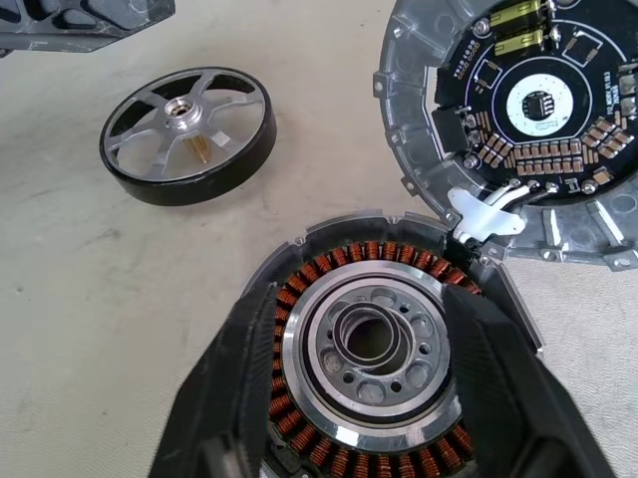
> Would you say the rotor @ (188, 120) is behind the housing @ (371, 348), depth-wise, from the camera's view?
Yes
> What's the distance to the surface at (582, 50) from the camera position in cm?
8.5 centimetres
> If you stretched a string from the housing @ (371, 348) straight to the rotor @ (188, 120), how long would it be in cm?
12.8 centimetres
